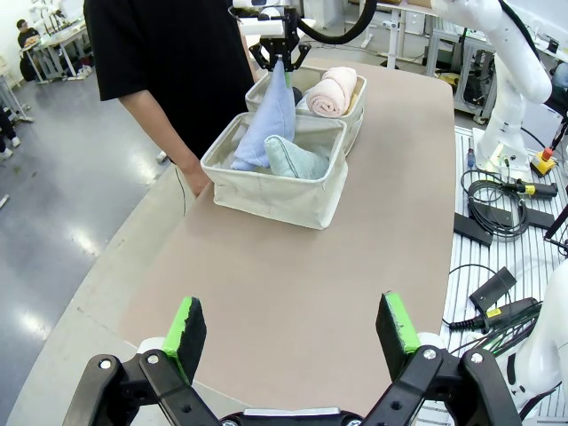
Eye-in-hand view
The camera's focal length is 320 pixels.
<question>Distance of the grey floor @ (x=54, y=258) from the lens?</question>
<answer>1.852 m</answer>
<question>farther from camera: the spot at pixel (x=258, y=117) or the spot at pixel (x=20, y=226)?</question>
<answer>the spot at pixel (x=20, y=226)</answer>
<question>How far does the spot at pixel (x=298, y=361) lie from the point of view of this shot?</question>
<answer>0.520 m</answer>
